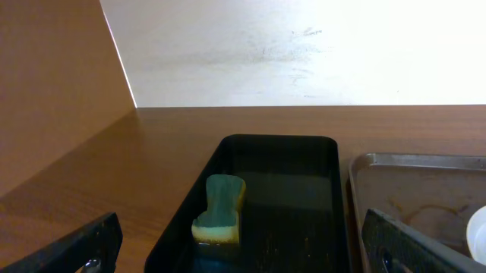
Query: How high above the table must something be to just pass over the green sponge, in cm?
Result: Around 3.6cm
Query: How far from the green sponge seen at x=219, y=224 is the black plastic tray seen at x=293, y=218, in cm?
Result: Around 9.6cm
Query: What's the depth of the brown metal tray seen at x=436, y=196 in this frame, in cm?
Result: Around 31.4cm
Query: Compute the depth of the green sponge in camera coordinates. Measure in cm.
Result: Around 28.0cm
